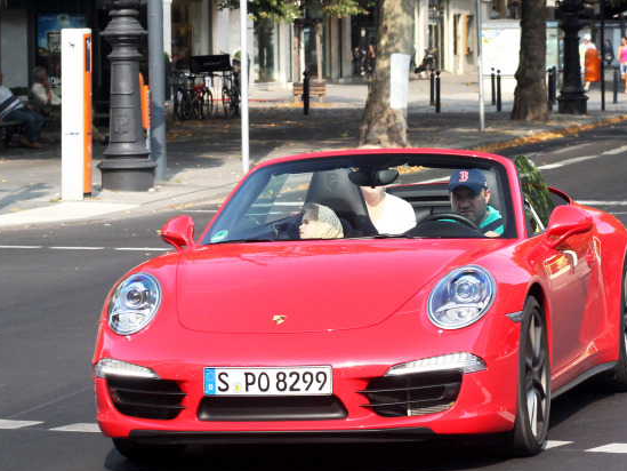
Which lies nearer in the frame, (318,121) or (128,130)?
(128,130)

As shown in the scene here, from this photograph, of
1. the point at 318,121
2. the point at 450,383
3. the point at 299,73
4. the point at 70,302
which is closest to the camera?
the point at 450,383

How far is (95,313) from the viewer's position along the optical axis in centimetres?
1382

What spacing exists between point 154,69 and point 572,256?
1800 cm

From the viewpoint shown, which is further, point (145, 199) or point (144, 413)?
point (145, 199)

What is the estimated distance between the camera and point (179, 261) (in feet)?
28.4

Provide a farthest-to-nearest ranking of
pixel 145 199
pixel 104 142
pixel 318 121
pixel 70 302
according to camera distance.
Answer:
pixel 318 121 → pixel 104 142 → pixel 145 199 → pixel 70 302

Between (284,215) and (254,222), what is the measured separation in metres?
0.15

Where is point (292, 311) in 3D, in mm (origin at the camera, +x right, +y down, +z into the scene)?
(-82, 302, 8050)

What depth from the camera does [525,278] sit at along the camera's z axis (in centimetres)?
843

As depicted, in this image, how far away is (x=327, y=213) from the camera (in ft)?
29.6

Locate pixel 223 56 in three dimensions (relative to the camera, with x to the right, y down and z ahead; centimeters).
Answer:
(-209, -413, 4697)

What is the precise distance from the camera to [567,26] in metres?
44.4

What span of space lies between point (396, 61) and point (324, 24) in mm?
47262

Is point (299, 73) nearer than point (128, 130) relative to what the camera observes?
No

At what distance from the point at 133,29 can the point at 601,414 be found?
659 inches

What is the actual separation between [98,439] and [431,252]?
5.91ft

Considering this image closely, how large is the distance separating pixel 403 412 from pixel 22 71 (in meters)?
30.3

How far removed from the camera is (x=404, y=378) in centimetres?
787

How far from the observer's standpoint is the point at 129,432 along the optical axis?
8.12 meters

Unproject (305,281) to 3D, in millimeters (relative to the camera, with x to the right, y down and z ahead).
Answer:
(-33, 188, 8248)

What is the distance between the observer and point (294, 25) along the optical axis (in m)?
75.9

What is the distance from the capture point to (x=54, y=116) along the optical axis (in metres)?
38.3
